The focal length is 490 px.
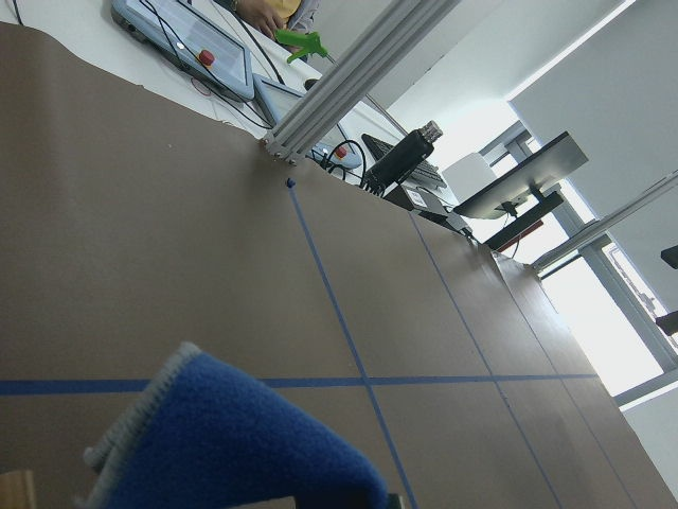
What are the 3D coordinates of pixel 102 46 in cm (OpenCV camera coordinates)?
(-38.7, -34.5, 80.2)

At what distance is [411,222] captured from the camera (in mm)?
1070

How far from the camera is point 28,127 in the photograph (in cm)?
45.2

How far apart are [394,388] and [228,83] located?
26.83 inches

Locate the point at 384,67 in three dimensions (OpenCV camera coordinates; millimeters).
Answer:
(61, -262, 681)

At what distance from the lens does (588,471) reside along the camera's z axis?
98.3 cm

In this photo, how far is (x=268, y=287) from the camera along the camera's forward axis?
0.575 meters

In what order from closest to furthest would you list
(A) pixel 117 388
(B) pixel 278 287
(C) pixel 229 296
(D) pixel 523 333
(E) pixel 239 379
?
(E) pixel 239 379
(A) pixel 117 388
(C) pixel 229 296
(B) pixel 278 287
(D) pixel 523 333

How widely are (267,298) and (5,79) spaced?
334 millimetres

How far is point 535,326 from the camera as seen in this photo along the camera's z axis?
51.69 inches

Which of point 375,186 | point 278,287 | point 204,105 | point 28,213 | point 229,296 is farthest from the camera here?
point 375,186

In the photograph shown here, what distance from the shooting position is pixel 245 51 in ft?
3.737

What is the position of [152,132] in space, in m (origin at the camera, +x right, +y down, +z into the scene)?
(-0.222, -0.149, 0.584)

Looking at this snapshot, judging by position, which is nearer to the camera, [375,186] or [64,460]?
[64,460]

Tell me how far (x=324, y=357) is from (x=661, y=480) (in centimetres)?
127.8

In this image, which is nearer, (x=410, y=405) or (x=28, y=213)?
(x=28, y=213)

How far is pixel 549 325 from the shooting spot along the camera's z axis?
4.666ft

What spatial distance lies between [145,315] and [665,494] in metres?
1.460

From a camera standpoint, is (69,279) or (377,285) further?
(377,285)

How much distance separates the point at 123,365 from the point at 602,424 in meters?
1.227

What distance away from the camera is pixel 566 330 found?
1.531 metres

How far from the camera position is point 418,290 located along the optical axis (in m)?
0.891

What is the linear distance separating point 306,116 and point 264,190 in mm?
130
